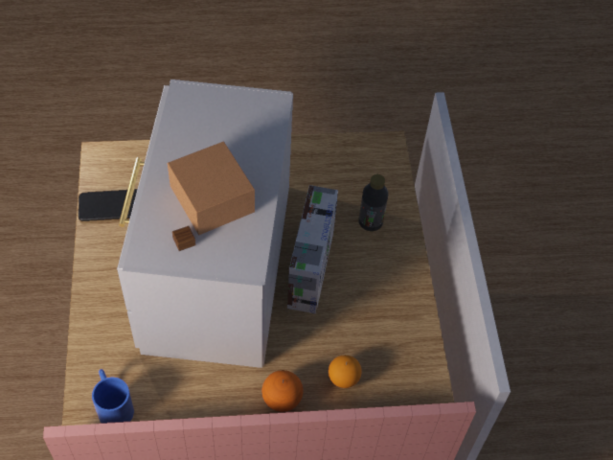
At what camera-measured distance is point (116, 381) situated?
1.726m

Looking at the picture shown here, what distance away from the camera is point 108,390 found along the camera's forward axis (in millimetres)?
1751

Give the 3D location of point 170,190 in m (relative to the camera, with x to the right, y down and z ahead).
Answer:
(-0.245, -0.071, 1.688)

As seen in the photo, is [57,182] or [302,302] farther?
[57,182]

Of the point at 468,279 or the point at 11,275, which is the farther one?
the point at 11,275

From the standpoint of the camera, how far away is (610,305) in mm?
2832

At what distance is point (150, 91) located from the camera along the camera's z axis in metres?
3.247

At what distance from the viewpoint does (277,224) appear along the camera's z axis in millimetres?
1773

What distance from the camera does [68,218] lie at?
2.931 metres

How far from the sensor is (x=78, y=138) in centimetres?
311.5

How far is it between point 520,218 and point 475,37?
0.816 meters

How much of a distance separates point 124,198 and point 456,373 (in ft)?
2.664

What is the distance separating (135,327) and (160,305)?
0.355 feet

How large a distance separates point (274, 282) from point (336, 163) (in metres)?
0.374

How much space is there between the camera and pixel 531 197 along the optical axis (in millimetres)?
3052

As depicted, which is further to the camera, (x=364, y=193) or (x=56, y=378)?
(x=56, y=378)

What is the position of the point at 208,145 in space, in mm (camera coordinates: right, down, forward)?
(-183, -158, 1751)
